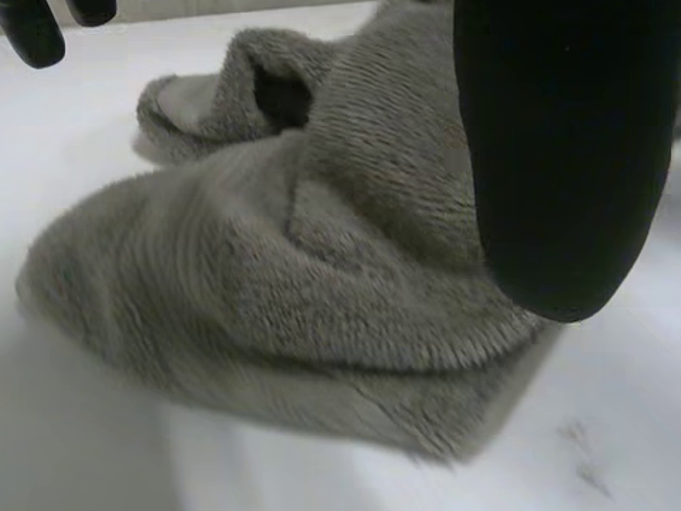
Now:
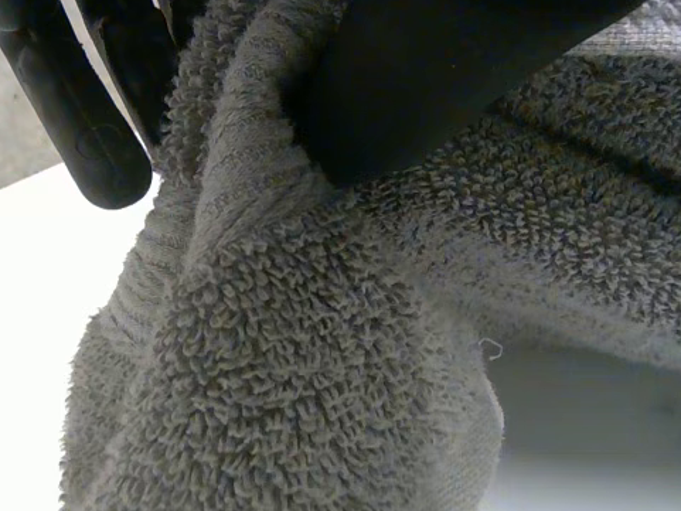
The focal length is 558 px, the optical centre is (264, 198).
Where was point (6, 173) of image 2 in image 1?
out of view
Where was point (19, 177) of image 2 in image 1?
out of view
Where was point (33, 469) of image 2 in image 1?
out of view
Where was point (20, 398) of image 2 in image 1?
out of view
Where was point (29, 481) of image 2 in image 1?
out of view
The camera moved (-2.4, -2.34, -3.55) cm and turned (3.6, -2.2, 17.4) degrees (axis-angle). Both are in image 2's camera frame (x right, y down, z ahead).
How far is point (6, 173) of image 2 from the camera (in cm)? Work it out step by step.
In image 1: out of view, so can't triangulate
Depth ≈ 70.7 cm
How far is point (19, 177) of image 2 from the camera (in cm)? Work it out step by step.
In image 1: out of view, so can't triangulate
Depth ≈ 71.5 cm
